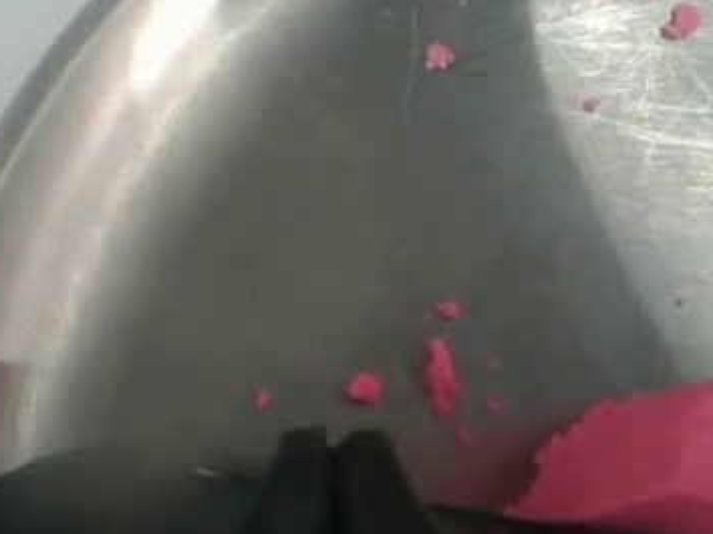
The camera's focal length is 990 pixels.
### depth of the spot at pixel column 172, row 313
I need it in centimeters.
13.1 cm

### depth of the spot at pixel column 593, row 434
I need it in centimeters.
14.2 cm

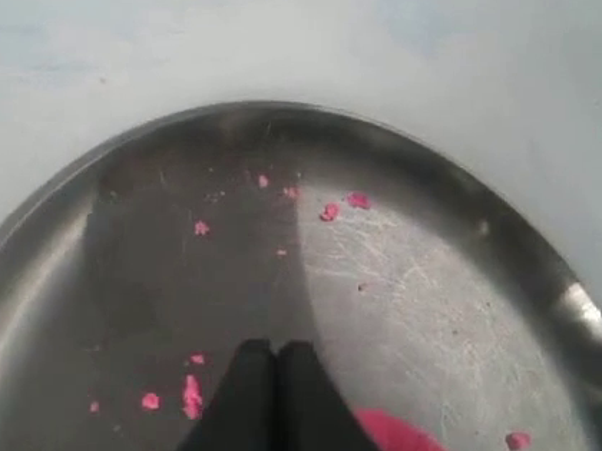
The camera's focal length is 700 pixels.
### depth of the spot at pixel column 359, row 125
I need it in centimeters.
26.6 cm

### depth of the spot at pixel column 340, row 39
I need it in centimeters.
31.0 cm

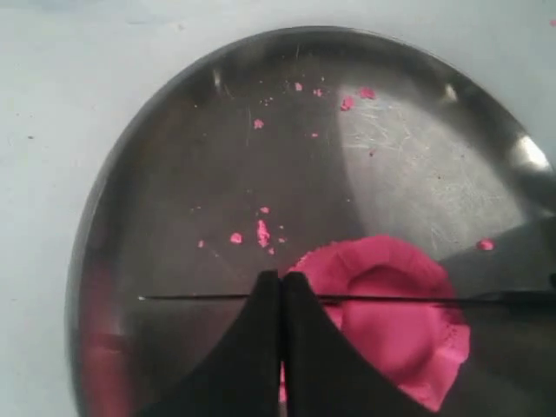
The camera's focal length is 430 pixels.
### depth of the spot at pixel column 76, row 404
I need it in centimeters.
13.6 cm

### depth of the spot at pixel column 446, row 23
I need it in centimeters.
28.1 cm

